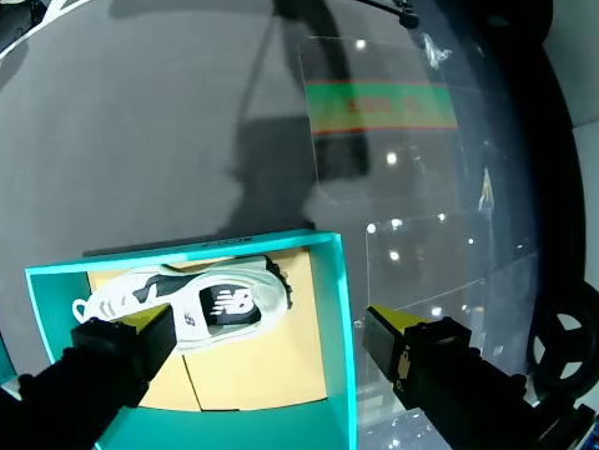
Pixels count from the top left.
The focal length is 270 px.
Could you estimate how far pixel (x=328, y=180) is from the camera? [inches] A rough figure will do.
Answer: 15 inches.
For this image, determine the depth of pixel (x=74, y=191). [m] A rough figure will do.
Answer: 0.32 meters.
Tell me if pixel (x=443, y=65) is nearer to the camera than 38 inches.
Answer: Yes.
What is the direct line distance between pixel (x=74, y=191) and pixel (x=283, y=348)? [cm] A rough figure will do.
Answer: 42 centimeters.
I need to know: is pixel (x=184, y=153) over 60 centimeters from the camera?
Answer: No.
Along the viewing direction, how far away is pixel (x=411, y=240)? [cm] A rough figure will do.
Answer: 40 centimeters.
